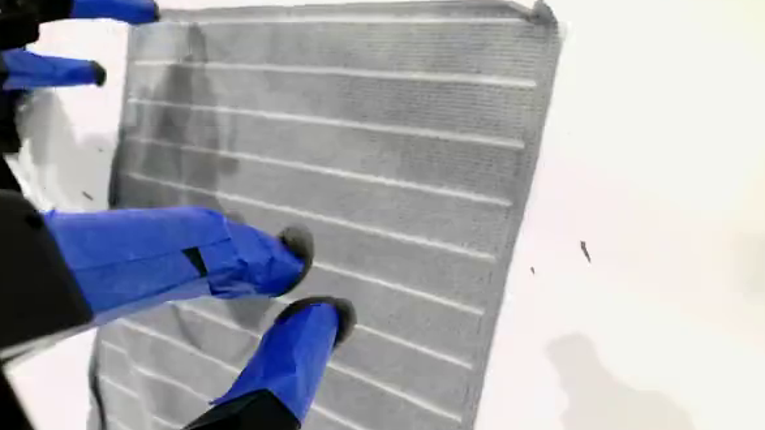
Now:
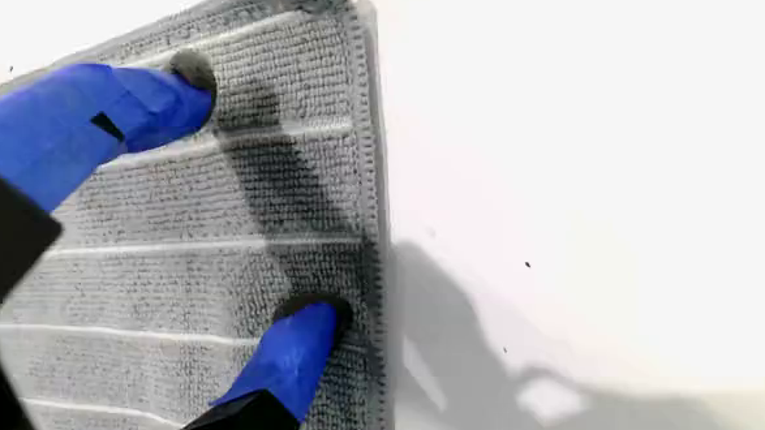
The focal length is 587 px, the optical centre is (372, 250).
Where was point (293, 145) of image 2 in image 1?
[480, 89]
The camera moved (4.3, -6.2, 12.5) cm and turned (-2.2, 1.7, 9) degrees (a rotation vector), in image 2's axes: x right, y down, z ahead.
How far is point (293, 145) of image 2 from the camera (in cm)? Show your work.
Match in image 1: (480, 89)
Lens distortion: small
Without the rotation = (480, 89) rotated by (2.2, -1.7, -9) degrees = (435, 52)
Parallax in x = 435 - 293 = 142 px
Pixels from centre = 435 - 372 = 63 px
Depth = (focal length × move right - pixels from centre × move ahead) / parallax = (587 × 4.3 - 63 × 12.5) / 142 = (2524.1 - 787.5) / 142 = 1736.6 / 142 = 12.2 cm
